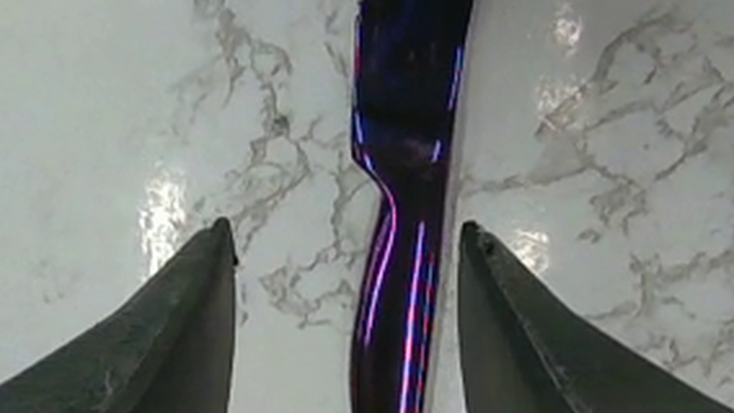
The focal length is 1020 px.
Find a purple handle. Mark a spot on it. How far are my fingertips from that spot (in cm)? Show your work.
Where the fingertips would meet: at (343, 252), depth ≈ 14.9 cm
Purple handle: at (409, 171), depth ≈ 19.5 cm
Forward = object depth - fingertip depth = 19.5 - 14.9 = 4.6 cm
Right of the fingertips ≈ 1.2 cm
Down from the fingertips ≈ -0.9 cm
Total distance = √(forward² + right² + down²) = √(4.6² + 1.2² + (-0.9)²) = 4.8 cm
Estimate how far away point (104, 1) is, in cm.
18.6
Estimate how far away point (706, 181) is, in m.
0.189
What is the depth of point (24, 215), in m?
0.219
